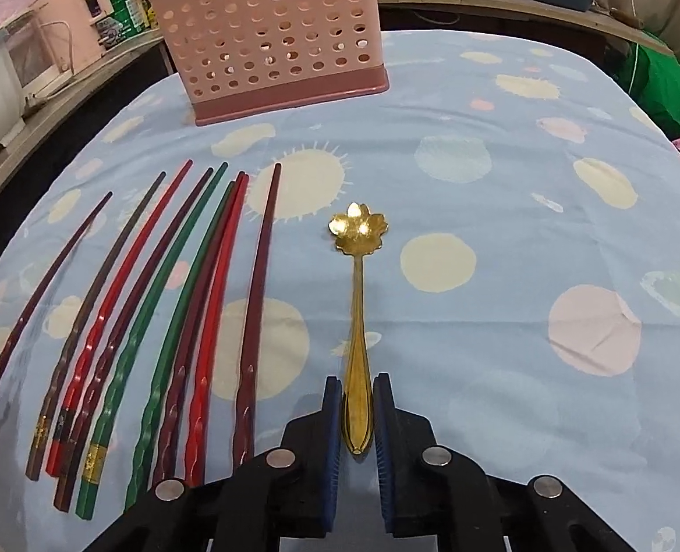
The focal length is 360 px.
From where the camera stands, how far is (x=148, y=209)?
0.235 metres

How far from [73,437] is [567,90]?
462 millimetres

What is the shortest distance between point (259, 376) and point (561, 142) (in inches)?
9.54

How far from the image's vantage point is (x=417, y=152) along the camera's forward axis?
215 mm

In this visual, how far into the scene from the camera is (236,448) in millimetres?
123

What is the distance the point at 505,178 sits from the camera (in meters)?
0.190

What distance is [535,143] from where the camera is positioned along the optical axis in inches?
8.20

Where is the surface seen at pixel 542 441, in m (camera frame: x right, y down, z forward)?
(0.073, 0.059, 0.106)

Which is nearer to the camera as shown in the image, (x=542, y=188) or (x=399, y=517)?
(x=399, y=517)

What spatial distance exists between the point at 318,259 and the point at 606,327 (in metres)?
0.140

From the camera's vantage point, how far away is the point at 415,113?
24.8 centimetres

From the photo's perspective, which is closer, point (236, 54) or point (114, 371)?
point (114, 371)

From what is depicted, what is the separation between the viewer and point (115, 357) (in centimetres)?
16.1

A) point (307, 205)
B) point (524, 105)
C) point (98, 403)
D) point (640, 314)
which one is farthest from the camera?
point (524, 105)

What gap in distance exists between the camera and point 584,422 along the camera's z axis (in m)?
0.106

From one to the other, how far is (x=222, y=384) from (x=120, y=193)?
0.216 m

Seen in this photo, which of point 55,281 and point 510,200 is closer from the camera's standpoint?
point 510,200

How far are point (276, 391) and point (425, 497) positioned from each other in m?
0.085

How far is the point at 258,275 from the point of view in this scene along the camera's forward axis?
175mm

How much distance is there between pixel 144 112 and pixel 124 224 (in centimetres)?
25.3

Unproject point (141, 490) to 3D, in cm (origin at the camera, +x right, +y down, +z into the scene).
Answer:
(-8.5, 8.8, 11.5)

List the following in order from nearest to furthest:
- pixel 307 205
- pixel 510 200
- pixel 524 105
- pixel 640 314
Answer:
pixel 640 314
pixel 510 200
pixel 307 205
pixel 524 105

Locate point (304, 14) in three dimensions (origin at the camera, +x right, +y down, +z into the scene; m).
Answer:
(-0.030, -0.205, 0.228)
